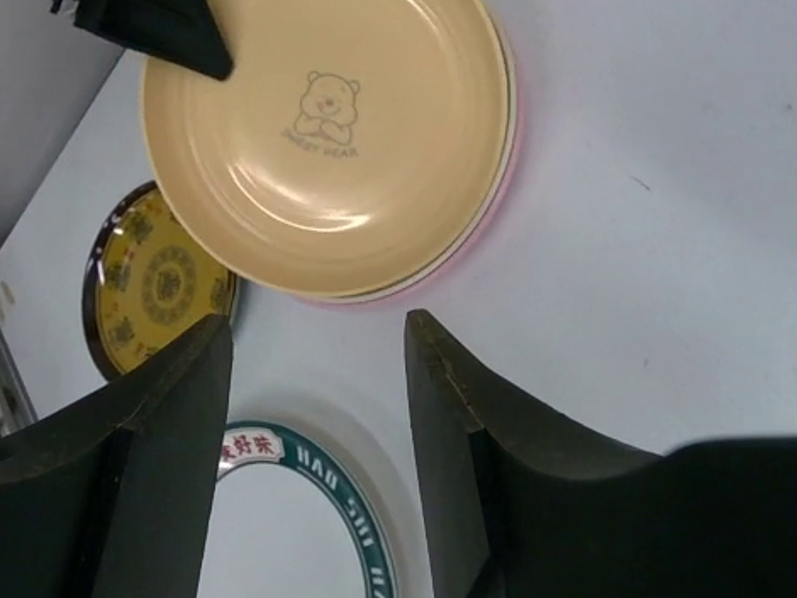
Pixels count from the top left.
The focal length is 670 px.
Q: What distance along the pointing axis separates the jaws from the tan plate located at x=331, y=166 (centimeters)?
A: 19.0 cm
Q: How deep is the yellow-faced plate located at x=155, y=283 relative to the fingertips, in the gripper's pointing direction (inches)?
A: 7.8 in
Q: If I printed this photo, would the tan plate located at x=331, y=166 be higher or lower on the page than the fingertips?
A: Higher
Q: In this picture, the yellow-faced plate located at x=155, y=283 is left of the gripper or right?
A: Left
